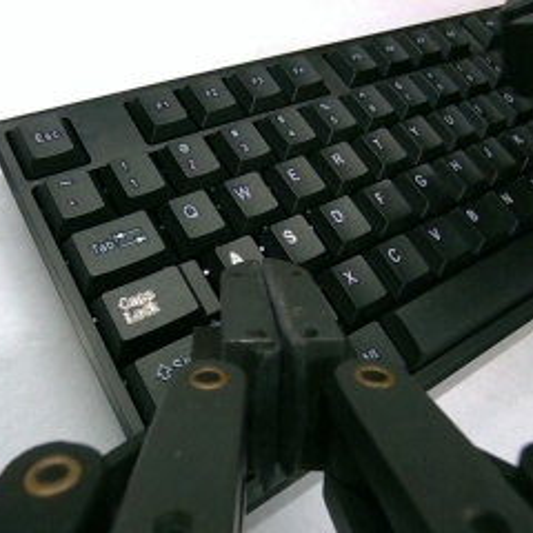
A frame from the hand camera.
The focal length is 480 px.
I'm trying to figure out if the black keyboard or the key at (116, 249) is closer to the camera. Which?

the key

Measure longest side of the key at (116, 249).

2.5 cm

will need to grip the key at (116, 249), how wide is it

1.7 cm

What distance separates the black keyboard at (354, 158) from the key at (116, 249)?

8.7 cm

